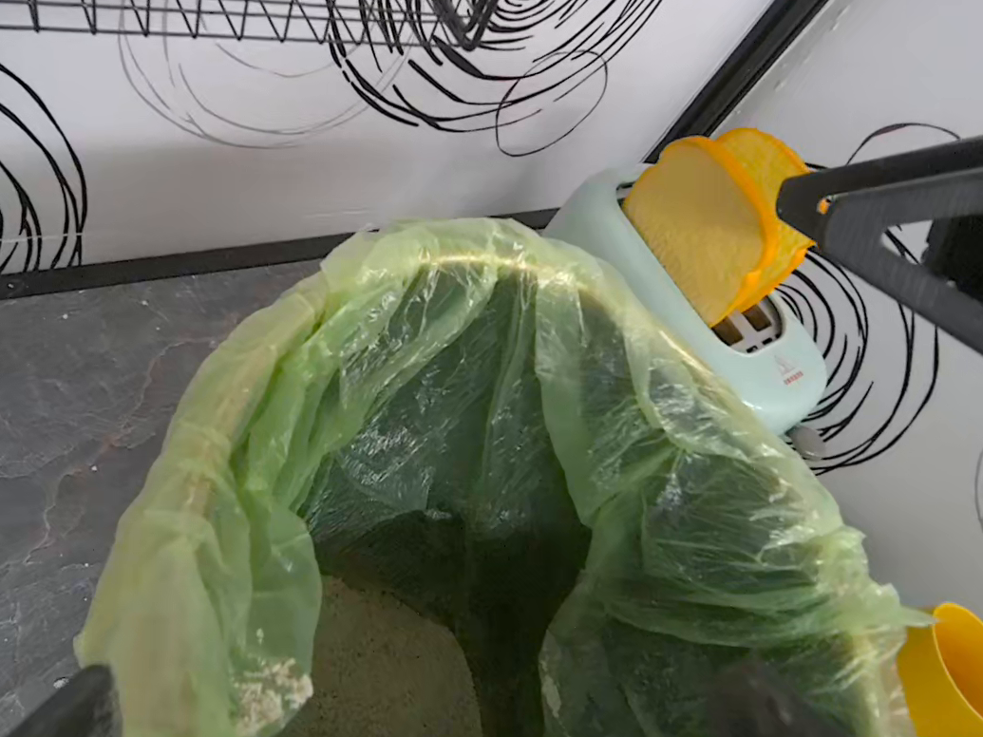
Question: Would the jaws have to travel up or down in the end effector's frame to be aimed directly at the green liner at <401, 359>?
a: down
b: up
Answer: a

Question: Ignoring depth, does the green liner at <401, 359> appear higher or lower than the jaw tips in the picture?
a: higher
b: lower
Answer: a

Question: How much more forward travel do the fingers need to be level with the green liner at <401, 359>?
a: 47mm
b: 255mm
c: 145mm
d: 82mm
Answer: c

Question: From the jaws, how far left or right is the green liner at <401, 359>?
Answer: 6mm to the left

